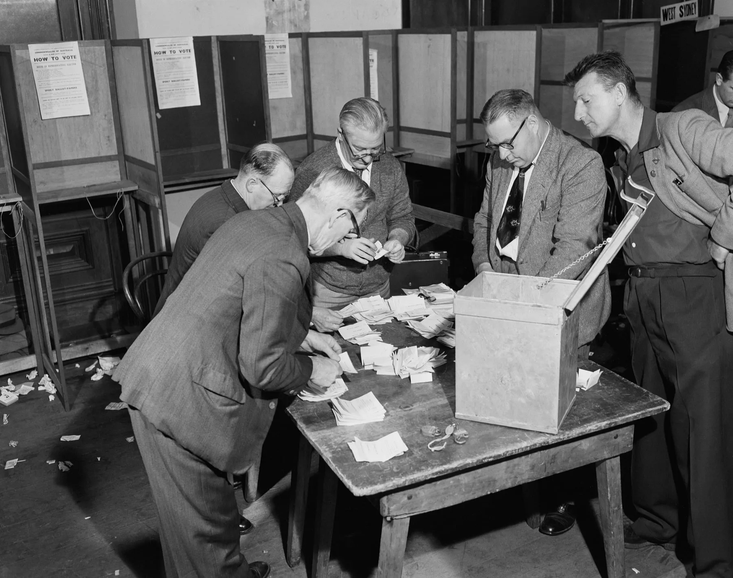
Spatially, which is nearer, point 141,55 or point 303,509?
point 303,509

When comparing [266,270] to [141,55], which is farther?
[141,55]

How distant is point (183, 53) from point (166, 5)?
369 mm

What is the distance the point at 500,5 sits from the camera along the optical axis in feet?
22.0

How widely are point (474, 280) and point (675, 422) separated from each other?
911 millimetres

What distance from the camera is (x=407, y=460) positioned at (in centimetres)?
199

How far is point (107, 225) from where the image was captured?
493 cm

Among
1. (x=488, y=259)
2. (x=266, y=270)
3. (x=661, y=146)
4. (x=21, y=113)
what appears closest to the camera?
(x=266, y=270)

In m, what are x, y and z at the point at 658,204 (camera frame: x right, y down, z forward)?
(0.95, -0.27, 2.47)

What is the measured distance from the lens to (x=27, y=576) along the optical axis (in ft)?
9.34

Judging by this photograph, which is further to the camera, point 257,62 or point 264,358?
point 257,62

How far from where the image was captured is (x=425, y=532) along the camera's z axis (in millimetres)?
2998

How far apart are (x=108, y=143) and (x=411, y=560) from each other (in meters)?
3.31

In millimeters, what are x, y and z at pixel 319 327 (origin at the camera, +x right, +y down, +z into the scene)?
(-181, 148, 2895)

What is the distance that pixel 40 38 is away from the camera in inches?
187

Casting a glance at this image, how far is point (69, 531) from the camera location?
313cm

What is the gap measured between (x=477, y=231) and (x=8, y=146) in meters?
2.96

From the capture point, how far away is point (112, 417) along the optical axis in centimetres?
411

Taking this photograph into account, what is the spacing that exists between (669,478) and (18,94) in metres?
3.47

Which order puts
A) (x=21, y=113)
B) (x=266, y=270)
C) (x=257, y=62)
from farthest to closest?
(x=257, y=62), (x=21, y=113), (x=266, y=270)

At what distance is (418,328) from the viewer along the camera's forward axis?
2814mm

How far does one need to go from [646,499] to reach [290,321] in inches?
65.4

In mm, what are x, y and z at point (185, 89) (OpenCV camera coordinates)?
(-1166, -1288, 4875)
